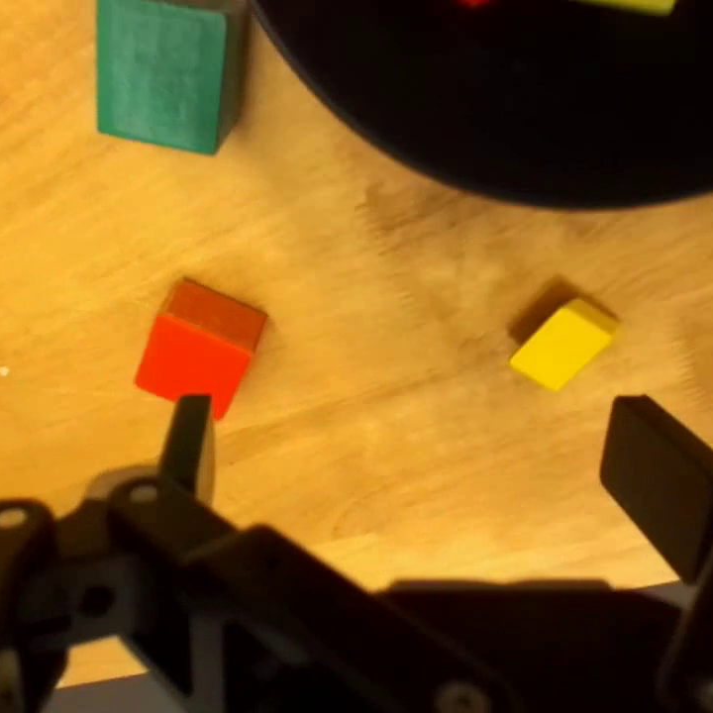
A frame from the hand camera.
Question: If the camera stays put, does the pale yellow block seen at (571, 338) need to go right or left to end up horizontally centred?
Answer: left

Question: Would a person carrying the pale yellow block seen at (571, 338) over to the plain red block seen at (206, 330) have to move it toward the right or the left side of the photo?
Answer: left

Question: Is the plain red block seen at (206, 330) narrow enough to fit between gripper fingers opened all the way to 60mm? Yes or no?
Answer: yes

Question: Someone wants to drag the black bowl seen at (558, 102) to the plain red block seen at (206, 330). Do they drag it right or left in the picture?
Answer: left

Question: In image coordinates, must the black bowl seen at (558, 102) move up or down to reach the plain red block seen at (206, 330)?
Answer: down

